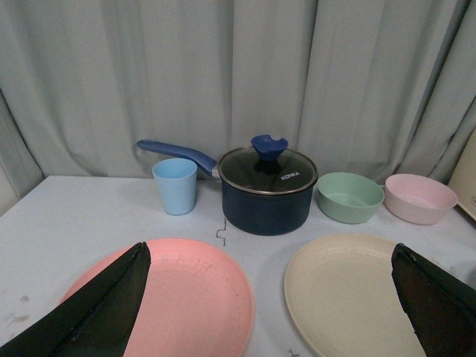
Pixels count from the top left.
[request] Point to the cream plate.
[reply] (345, 294)
